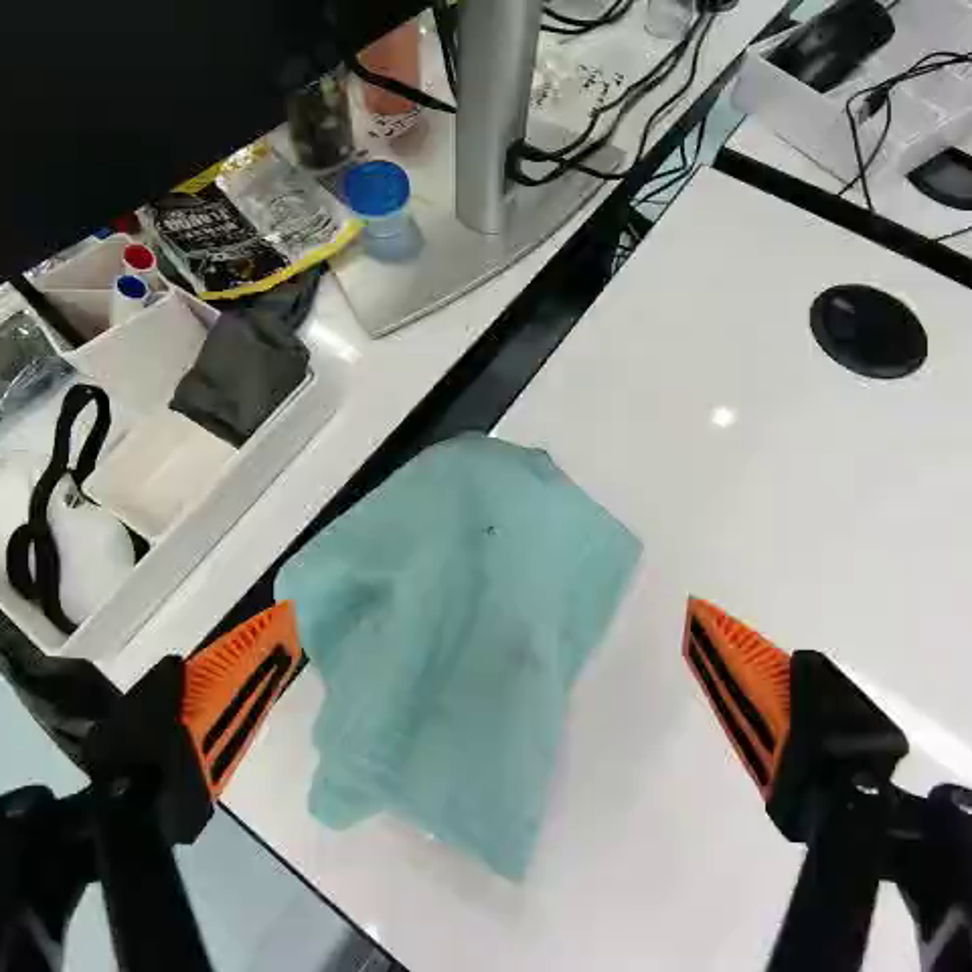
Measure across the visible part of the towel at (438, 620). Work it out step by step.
True span ≈ 19.8 cm
Edge pixels: (367, 816), (505, 440)
Apparent span = √((505 − 367)² + (816 − 440)²) = 401 px
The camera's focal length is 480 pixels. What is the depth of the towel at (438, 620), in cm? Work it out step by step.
Depth = focal length × true span ÷ apparent span = 480 × 19.8 ÷ 401 = 23.7 cm
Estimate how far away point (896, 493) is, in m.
0.306
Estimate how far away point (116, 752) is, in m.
0.103
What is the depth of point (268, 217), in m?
0.423
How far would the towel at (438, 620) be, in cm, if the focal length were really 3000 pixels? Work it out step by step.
Depth = focal length × true span ÷ apparent span = 3000 × 19.8 ÷ 401 = 148.1 cm
